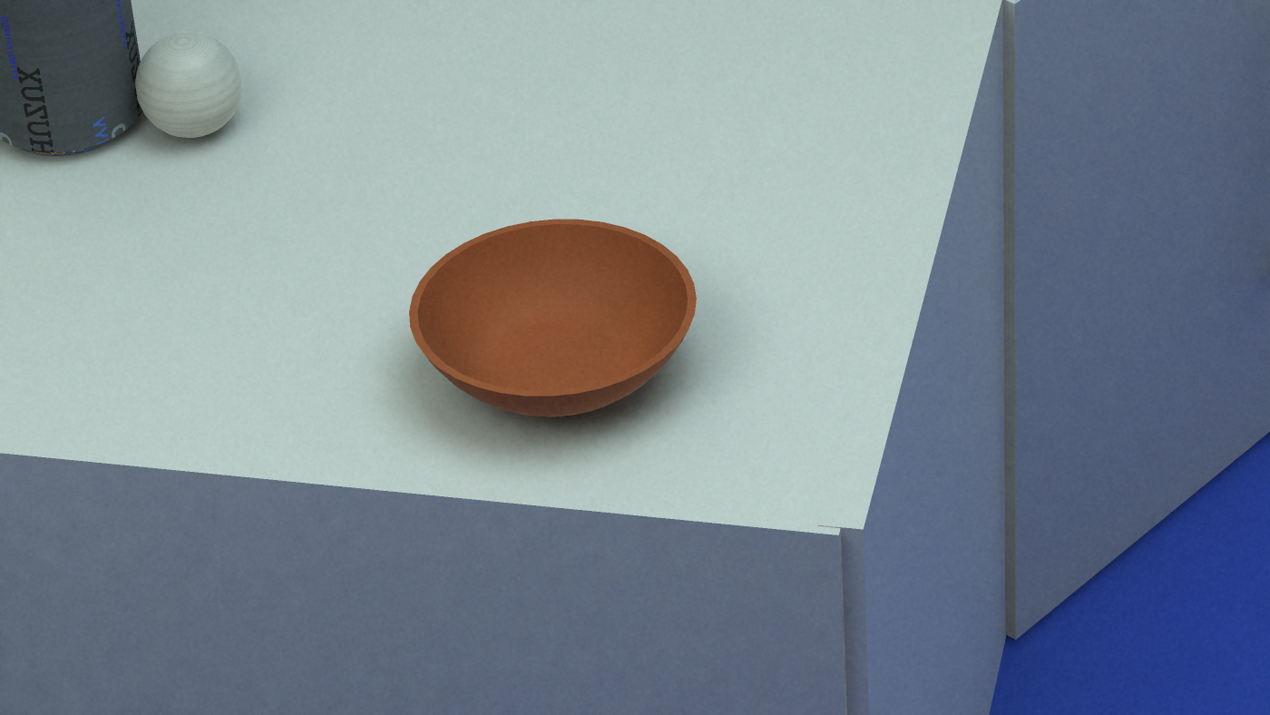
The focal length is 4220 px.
1. Estimate the camera's range to the bowl at <553, 315>. [m] Number only.
1.48
2. Depth reading at the point at <993, 617>? [m] Number only.
1.78
3. How far is the point at <339, 400> from me, looking through this camera? [m] Number only.
1.46
4. which is deeper the point at <114, 493> or the point at <1120, 651>
point at <1120, 651>
